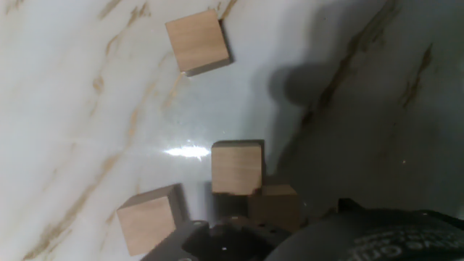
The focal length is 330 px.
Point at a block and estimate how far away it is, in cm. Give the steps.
Position in the image: (193, 31)
Endpoints: (173, 51), (222, 35)
Apparent span = √((222 - 173)² + (51 - 35)²) = 52 px
Actual span ≈ 3.0 cm
Depth = focal length · actual span / apparent span = 330 · 3.0 / 52 = 19.0 cm
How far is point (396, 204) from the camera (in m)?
0.225
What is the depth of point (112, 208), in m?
0.222
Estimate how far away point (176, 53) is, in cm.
18.9
